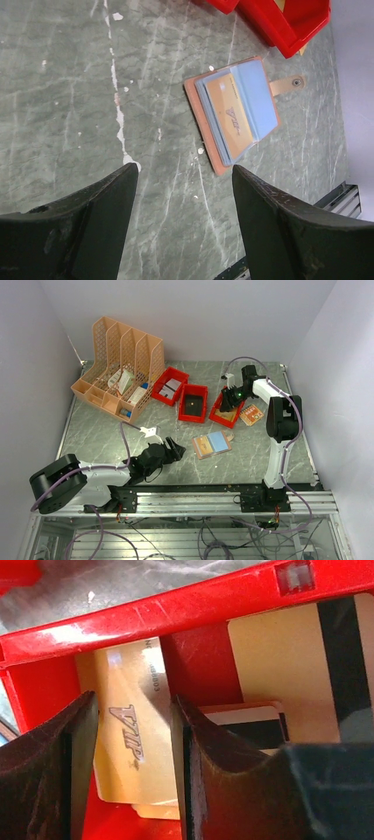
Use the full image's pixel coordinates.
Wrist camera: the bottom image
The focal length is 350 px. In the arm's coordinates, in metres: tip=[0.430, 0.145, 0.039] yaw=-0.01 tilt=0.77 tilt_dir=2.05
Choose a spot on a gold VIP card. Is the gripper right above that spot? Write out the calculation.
Gold VIP card: at (132, 738)
Spot straight below the gripper: (155, 684)
Gap right in the picture ≈ -0.011 m
Gap up in the picture ≈ -0.030 m
Picture right, in the arm's axes = (cos(yaw), sin(yaw)) = (cos(-0.01), sin(-0.01)) = (1.000, -0.010)
Picture up, in the arm's axes = (-sin(yaw), cos(yaw)) = (0.010, 1.000)
Move = gap right × picture right + gap up × picture up = -0.011 × (1.000, -0.010) + (-0.030) × (0.010, 1.000) = (-0.011, -0.030) m
Target = tip + move = (0.430, 0.145) + (-0.011, -0.030) = (0.419, 0.115) m
Length of the move = √((-0.011)² + (-0.030)²) = 0.032 m
Lined up (within 0.02 m)? 0.032 ≥ 0.02, so no
